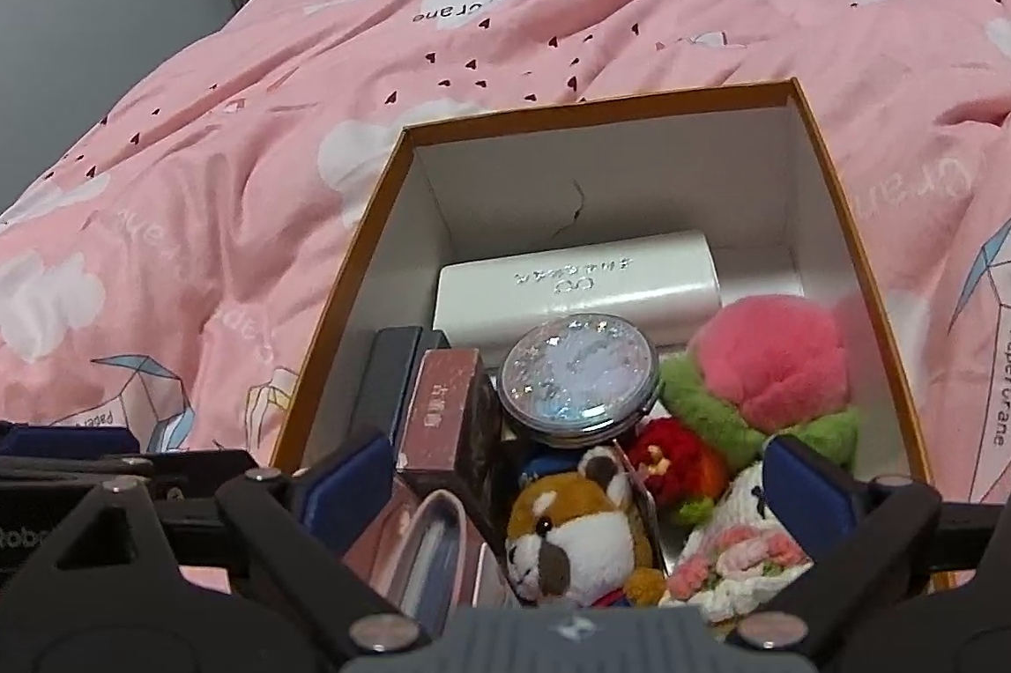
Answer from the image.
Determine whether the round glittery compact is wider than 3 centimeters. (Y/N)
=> Y
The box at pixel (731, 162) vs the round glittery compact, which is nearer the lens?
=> The round glittery compact
